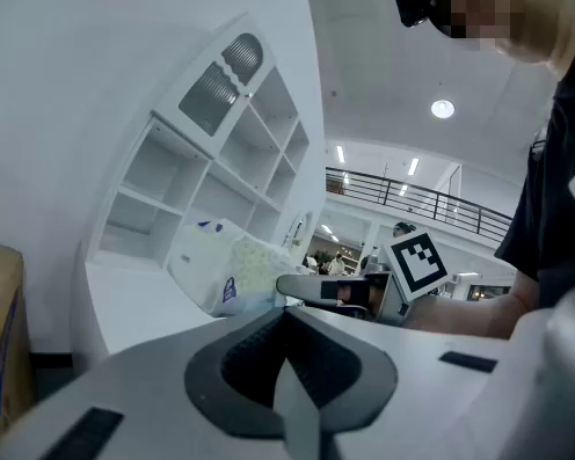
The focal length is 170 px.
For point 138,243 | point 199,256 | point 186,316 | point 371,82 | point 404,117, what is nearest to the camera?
point 199,256

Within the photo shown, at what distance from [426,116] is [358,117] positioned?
6.414 ft

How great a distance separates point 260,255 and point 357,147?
610.9 centimetres

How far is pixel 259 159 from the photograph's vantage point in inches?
41.86

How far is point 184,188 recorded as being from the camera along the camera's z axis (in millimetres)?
657

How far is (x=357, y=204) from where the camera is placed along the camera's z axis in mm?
4240

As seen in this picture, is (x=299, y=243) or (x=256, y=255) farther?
(x=299, y=243)

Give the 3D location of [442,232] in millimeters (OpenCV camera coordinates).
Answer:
(3634, 111, 3386)

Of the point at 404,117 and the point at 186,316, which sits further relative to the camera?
the point at 404,117

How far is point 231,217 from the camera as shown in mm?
1189

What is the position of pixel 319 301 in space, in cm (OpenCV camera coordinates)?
(3.6, 8.0, 18.9)

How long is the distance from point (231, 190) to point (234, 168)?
0.149m

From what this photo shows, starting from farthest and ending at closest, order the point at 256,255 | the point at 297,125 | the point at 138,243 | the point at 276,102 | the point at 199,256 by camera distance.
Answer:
the point at 297,125
the point at 276,102
the point at 138,243
the point at 256,255
the point at 199,256

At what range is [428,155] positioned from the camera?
438.1 cm

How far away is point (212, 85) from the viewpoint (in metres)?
0.498

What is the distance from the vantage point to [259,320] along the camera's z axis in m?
0.090

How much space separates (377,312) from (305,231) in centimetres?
232.7

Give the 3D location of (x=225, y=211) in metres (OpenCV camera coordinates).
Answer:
(-0.415, -0.122, 1.122)

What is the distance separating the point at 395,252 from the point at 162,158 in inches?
35.60

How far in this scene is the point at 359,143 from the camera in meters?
5.038

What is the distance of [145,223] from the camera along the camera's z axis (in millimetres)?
682

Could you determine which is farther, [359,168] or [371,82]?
[359,168]

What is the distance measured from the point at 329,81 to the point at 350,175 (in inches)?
111.92
